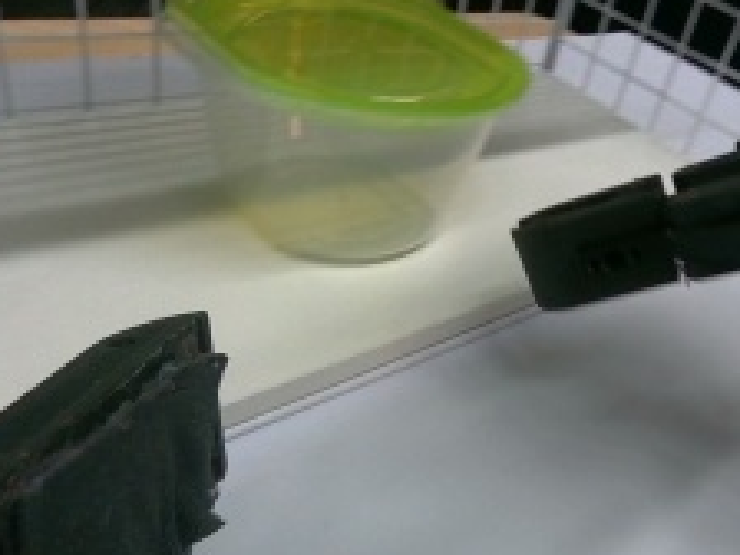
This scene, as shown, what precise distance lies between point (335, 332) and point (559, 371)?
7.7 centimetres

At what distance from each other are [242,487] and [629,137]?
279 mm

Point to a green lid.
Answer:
(348, 87)

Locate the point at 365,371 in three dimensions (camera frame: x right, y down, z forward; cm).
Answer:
(-0.1, 2.8, 21.7)

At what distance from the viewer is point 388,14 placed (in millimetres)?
262

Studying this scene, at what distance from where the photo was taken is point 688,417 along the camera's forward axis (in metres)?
0.224

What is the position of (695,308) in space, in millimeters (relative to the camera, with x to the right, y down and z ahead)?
(132, 12, 275)

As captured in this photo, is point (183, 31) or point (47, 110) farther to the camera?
point (47, 110)

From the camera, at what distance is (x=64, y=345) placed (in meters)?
0.196

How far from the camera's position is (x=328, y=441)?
19.9 centimetres

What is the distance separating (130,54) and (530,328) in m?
0.230

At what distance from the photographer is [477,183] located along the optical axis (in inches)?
11.77

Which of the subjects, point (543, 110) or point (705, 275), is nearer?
point (705, 275)

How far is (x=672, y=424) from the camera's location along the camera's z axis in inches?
8.68

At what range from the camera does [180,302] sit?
0.215 metres

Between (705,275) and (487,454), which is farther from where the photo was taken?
(487,454)

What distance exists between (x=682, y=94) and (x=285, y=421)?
0.405m

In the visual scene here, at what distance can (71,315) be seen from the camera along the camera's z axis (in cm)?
20.5
